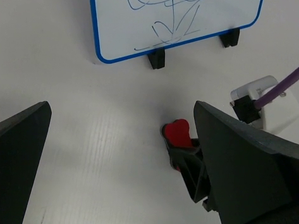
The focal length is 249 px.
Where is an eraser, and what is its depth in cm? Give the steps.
Pixel: (176, 132)
Edge pixels: (164, 136), (189, 132)
Size in pixels = sqrt((189 - 164)^2 + (136 - 132)^2) = 25 px
Physical size ≈ 3.6 cm
Distance = focal length * physical size / size in pixels = 249 * 3.6 / 25 = 35.9 cm
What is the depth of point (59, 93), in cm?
33.6
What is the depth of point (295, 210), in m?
0.064
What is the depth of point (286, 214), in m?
0.068
